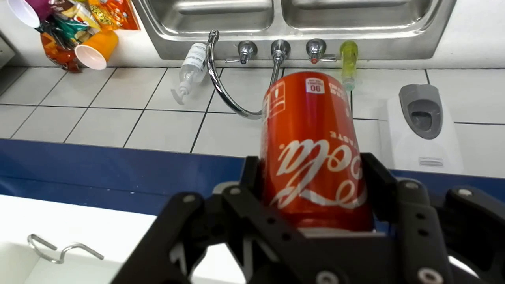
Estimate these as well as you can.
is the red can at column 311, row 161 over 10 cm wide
No.

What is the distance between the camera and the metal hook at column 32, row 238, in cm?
About 44.4 cm.

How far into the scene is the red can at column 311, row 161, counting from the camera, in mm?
About 135 mm.

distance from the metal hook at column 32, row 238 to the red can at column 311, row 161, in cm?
That's roughly 50.3 cm.

